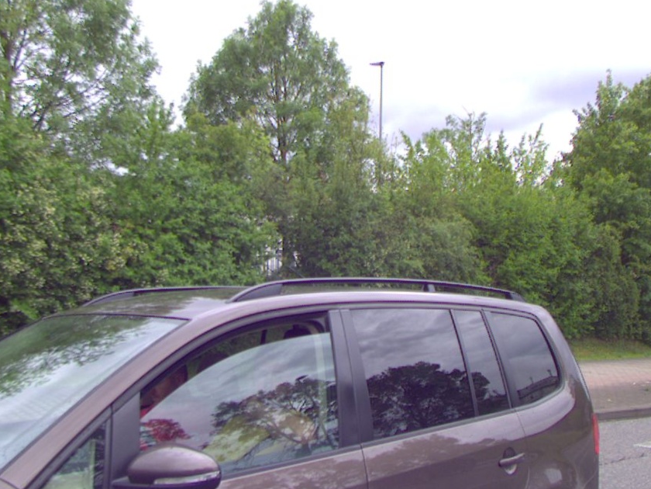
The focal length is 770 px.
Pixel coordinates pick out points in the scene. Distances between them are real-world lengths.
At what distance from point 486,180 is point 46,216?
1377cm

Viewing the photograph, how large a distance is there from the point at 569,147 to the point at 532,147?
519 cm

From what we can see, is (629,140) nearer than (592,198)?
No

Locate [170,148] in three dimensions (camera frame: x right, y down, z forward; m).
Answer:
(-3.25, -1.92, 16.22)

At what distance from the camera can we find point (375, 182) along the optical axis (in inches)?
870

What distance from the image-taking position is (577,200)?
24.9 m

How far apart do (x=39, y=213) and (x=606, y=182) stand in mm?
21209

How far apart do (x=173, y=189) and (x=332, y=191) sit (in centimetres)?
598

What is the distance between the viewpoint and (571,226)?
24972 millimetres

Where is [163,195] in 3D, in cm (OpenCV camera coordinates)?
(-318, -91, 1517)

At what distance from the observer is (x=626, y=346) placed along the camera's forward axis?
85.6ft

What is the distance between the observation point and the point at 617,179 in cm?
2761

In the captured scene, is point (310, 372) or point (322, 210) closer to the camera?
point (310, 372)

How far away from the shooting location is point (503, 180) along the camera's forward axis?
24880 millimetres

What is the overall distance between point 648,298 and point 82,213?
20193mm

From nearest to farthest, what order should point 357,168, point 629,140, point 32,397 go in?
1. point 32,397
2. point 357,168
3. point 629,140

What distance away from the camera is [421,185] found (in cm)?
2218

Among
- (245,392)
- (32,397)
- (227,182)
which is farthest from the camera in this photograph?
(227,182)

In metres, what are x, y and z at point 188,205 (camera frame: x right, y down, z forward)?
(-2.91, -0.79, 16.34)

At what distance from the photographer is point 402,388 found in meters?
4.05

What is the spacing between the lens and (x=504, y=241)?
2355 cm

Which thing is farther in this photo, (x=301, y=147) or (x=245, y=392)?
(x=301, y=147)

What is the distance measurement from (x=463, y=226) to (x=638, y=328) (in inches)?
340
